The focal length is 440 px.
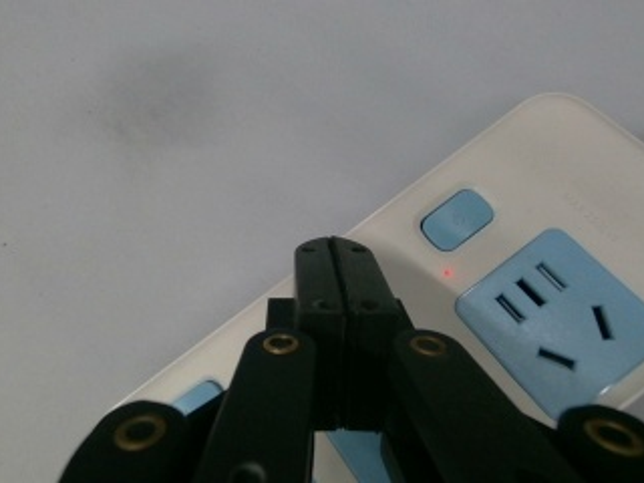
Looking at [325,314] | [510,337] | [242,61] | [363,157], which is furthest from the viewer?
[242,61]

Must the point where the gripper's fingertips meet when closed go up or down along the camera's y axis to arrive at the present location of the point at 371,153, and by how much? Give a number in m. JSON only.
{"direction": "up", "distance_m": 0.037}

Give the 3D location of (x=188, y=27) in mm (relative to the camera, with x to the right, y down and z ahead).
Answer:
(-60, -96, 191)

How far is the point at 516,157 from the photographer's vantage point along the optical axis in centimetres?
12.2

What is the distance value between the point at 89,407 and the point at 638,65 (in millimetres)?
218

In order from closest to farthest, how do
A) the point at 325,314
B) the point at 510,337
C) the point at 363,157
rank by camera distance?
the point at 325,314 → the point at 510,337 → the point at 363,157

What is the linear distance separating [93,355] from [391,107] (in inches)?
5.41

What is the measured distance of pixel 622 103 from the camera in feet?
0.502

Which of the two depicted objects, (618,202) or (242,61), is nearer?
(618,202)

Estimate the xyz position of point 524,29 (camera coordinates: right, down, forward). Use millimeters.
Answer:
(75, -79, 168)

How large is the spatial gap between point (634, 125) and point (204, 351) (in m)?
0.152

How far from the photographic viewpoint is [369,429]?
7.9cm

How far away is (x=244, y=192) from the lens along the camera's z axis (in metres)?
0.158

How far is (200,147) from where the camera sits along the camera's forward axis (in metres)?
0.167

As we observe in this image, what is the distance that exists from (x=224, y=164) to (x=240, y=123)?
1.8 centimetres

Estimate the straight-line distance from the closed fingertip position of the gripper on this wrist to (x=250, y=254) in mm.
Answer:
44

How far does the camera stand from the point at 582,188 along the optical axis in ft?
0.383

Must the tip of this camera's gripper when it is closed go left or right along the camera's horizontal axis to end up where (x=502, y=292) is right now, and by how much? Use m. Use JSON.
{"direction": "right", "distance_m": 0.044}

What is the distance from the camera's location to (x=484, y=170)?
0.121 meters

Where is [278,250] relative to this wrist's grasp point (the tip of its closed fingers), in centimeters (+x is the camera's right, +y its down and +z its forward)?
(-1.4, -0.3, 3.6)

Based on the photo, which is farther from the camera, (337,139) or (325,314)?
(337,139)

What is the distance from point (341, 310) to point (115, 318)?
4.16 inches

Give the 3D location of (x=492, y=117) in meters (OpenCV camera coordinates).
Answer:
(0.059, -0.043, 0.157)

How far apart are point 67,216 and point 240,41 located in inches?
4.02

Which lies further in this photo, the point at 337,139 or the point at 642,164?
the point at 337,139

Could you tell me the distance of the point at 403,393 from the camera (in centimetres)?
6.4

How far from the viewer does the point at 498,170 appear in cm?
12.1
